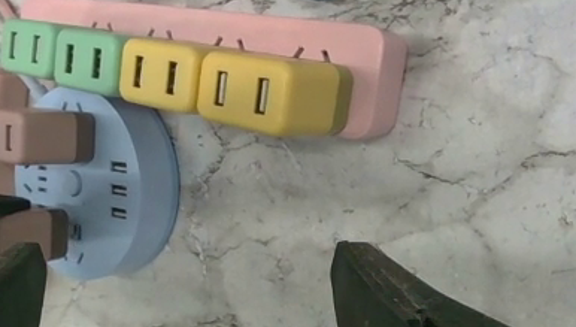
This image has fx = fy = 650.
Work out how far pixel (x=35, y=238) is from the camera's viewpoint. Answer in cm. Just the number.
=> 30.3
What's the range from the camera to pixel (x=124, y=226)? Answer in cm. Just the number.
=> 32.4
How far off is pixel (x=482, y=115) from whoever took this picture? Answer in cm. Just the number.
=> 25.6
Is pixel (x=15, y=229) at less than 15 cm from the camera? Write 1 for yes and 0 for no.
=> 0
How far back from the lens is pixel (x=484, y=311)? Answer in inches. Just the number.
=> 10.2
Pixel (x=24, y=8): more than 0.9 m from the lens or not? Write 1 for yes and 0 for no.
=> 0
